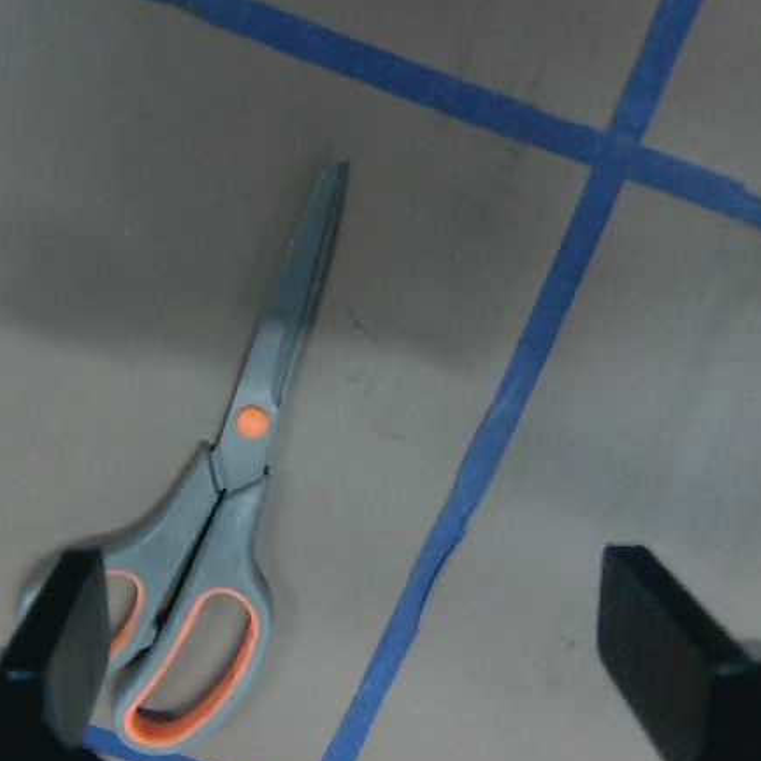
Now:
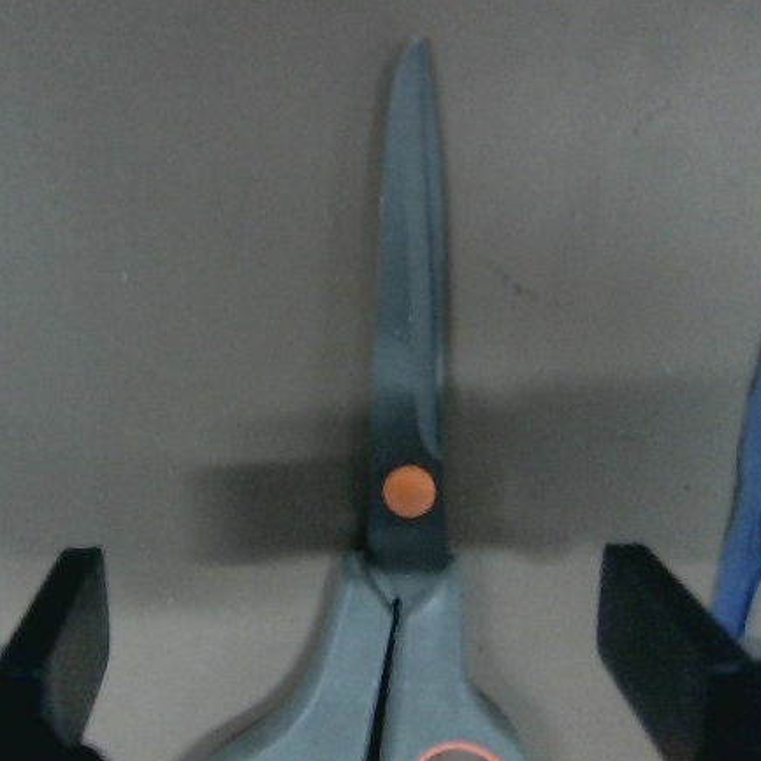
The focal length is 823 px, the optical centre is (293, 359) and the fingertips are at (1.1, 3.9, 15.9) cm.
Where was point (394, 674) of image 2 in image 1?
[208, 533]
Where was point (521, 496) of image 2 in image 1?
[320, 452]
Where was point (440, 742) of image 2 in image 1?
[221, 586]
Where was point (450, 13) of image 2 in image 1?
[364, 152]
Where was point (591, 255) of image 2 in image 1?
[405, 319]
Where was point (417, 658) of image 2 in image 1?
[224, 527]
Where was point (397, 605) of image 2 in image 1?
[223, 492]
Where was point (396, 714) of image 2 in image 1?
[200, 558]
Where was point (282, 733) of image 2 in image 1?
[126, 548]
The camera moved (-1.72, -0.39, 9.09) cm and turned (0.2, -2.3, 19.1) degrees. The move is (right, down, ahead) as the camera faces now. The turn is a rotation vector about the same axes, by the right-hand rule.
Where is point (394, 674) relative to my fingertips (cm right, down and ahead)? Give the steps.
In image 1: (208, 533)
Lens distortion: small
With the camera's turn undone = (208, 533) rotated by (-0.2, 2.3, -19.1) degrees = (303, 548)
Parallax in y = 548 - 674 = -126 px
Pixels from centre = 548 - 359 = 189 px
Depth = (focal length * move down - pixels from centre * move ahead) / parallax = (823 * (-0.39) - 189 * 9.09) / (-126) = (-320.97 - 1718.01) / (-126) = -2038.98 / (-126) = 16.2 cm
Right of the camera = (x - centre x) * depth / focal length = (394 - 293) * 16.2 / 823 = 2.0 cm
Down from the camera = (y - centre y) * depth / focal length = (674 - 359) * 16.2 / 823 = 6.2 cm
From the fingertips = (right, down, depth) - fingertips = (2.0, 6.2, 16.2) - (1.1, 3.9, 15.9) = (0.9, 2.3, 0.3) cm
Between the fingers? no
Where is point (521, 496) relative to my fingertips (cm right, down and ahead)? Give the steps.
In image 1: (320, 452)
Lens distortion: small
With the camera's turn undone = (320, 452) rotated by (-0.2, 2.3, -19.1) degrees = (382, 436)
Parallax in x = 382 - 521 = -139 px
Pixels from centre = 382 - 293 = 89 px
Depth = (focal length * move right - pixels from centre * move ahead) / parallax = (823 * (-1.72) - 89 * 9.09) / (-139) = (-1415.56 - 809.01) / (-139) = -2224.57 / (-139) = 16.0 cm
Right of the camera = (x - centre x) * depth / focal length = (521 - 293) * 16.0 / 823 = 4.4 cm
Down from the camera = (y - centre y) * depth / focal length = (496 - 359) * 16.0 / 823 = 2.7 cm
From the fingertips = (right, down, depth) - fingertips = (4.4, 2.7, 16.0) - (1.1, 3.9, 15.9) = (3.3, -1.2, 0.1) cm
Between the fingers? maybe
